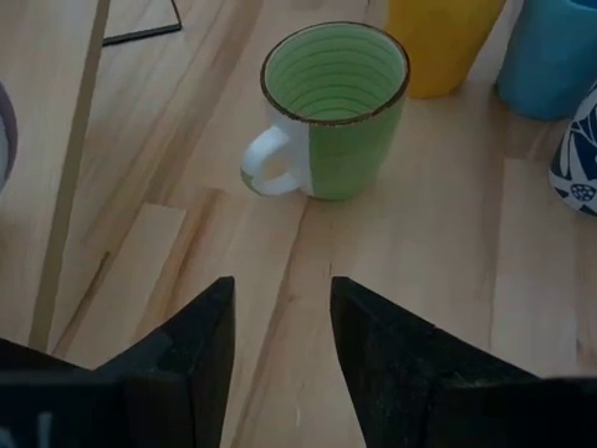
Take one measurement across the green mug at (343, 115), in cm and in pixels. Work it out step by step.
Actual size: about 7.6 cm
Endpoints: (268, 100), (396, 127)
Size in the image = sqrt((396 - 268)^2 + (127 - 100)^2) = 131 px
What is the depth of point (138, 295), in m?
0.300
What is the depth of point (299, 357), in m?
0.262
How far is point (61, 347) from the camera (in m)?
0.289
